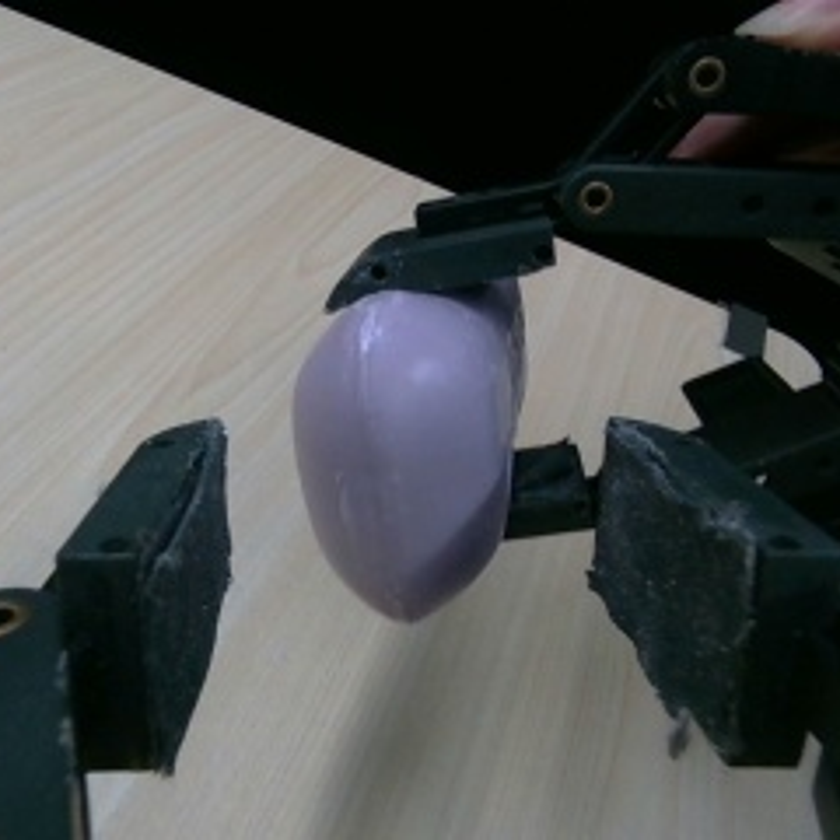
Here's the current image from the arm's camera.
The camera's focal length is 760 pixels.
the purple soap bar @ (411, 379) measured length = 0.053 m
width (the purple soap bar @ (411, 379)) = 0.036 m
